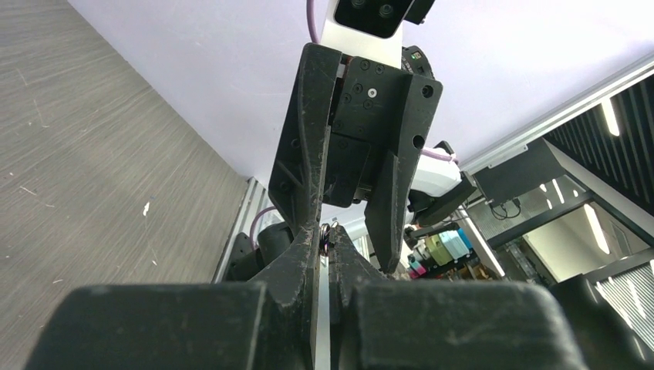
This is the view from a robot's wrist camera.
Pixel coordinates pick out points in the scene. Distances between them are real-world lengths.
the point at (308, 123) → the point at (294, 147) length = 28mm
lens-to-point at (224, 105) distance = 741mm
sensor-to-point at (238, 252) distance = 630mm
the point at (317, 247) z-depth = 108mm
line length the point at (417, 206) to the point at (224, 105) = 479mm
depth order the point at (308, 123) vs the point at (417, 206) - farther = the point at (417, 206)
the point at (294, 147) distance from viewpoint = 209mm
